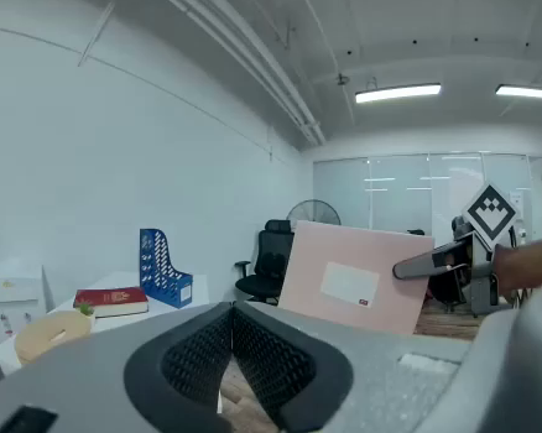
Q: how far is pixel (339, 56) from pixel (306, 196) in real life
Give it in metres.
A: 2.72 metres
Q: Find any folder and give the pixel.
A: (357, 281)
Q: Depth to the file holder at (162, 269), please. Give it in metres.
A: 0.80 metres
